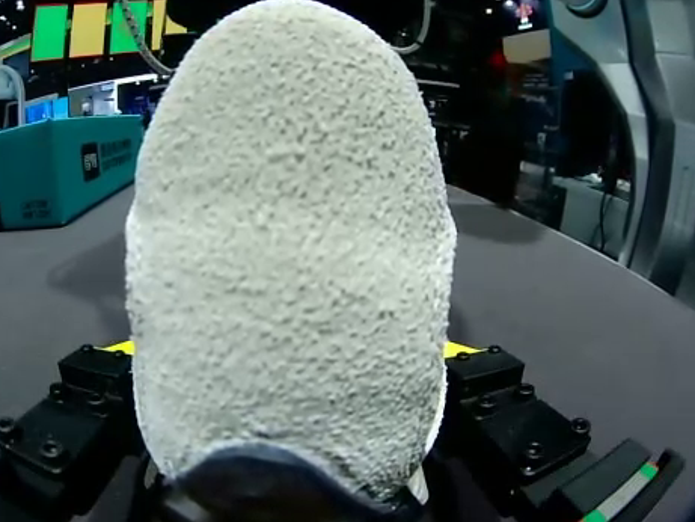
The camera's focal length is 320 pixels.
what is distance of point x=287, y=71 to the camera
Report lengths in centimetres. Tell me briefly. Measured from the camera, point x=287, y=71 is 5.0 cm away.
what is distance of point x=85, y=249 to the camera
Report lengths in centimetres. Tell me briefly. Measured from the camera, point x=85, y=249 is 23.9 cm away.
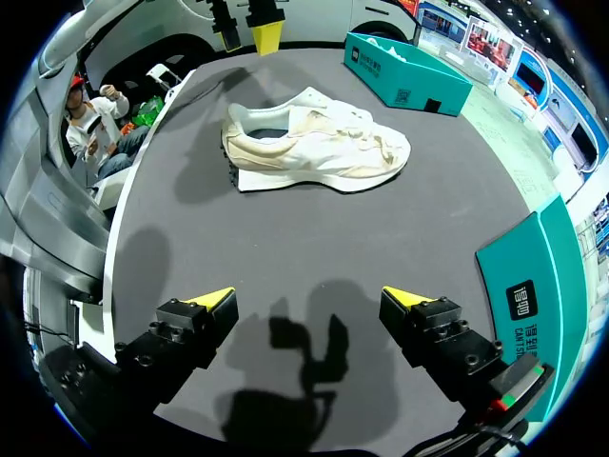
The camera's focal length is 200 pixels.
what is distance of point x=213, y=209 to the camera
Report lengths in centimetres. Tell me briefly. Measured from the camera, point x=213, y=209 is 27.9 cm away.
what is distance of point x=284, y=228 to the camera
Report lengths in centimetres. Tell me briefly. Measured from the camera, point x=284, y=228 is 26.7 cm away.
